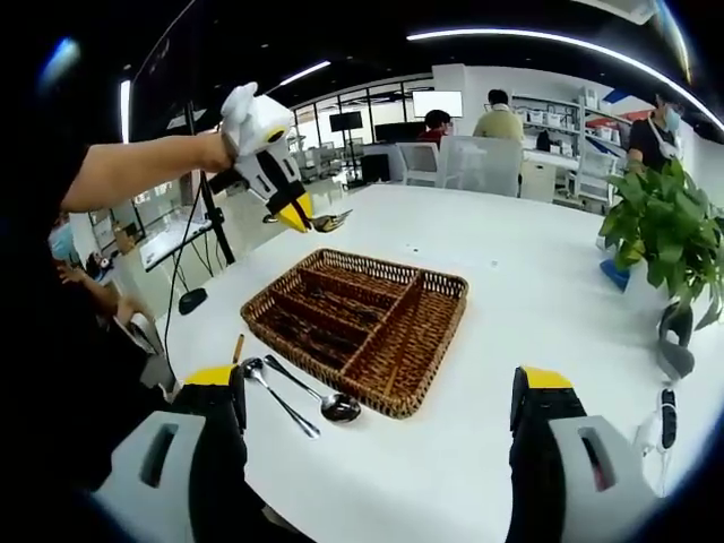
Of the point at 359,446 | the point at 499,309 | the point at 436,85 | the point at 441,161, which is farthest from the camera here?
the point at 436,85

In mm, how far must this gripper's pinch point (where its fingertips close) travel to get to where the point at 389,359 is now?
228

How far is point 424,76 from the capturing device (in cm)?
415.0

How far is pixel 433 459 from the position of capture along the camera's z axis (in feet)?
0.658

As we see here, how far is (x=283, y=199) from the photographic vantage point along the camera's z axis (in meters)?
0.281

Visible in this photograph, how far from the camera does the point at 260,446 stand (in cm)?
22.0

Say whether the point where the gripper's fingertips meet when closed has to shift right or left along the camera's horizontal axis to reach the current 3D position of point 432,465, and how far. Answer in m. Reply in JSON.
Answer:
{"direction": "right", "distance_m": 0.054}

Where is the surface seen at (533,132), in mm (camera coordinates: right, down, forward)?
(3172, -2622, 3481)

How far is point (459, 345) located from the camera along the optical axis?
34.8 cm

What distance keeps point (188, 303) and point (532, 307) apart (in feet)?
2.641

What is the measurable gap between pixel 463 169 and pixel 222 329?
1.254m

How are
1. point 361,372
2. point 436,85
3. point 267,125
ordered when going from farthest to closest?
point 436,85
point 361,372
point 267,125

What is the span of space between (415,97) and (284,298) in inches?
118.30

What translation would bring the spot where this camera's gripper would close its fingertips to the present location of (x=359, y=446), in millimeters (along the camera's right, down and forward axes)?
(-31, 166, 100)

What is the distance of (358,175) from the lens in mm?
4810

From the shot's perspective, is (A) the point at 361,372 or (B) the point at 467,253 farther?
(B) the point at 467,253

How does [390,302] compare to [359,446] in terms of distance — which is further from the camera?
[390,302]

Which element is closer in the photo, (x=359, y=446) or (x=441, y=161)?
(x=359, y=446)

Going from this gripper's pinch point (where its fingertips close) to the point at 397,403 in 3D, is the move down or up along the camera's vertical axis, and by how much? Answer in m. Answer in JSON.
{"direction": "down", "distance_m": 0.100}

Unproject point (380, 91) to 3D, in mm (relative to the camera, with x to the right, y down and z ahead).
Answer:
(135, -4220, 4743)

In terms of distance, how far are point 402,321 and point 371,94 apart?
6214 millimetres

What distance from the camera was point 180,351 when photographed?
36.6 centimetres

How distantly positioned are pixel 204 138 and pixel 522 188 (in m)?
2.855

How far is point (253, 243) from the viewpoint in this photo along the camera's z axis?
2.828 meters

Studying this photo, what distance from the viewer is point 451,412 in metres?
0.254

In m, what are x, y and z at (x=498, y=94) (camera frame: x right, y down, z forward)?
(1.151, -1.582, 1.596)

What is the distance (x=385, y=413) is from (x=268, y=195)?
311mm
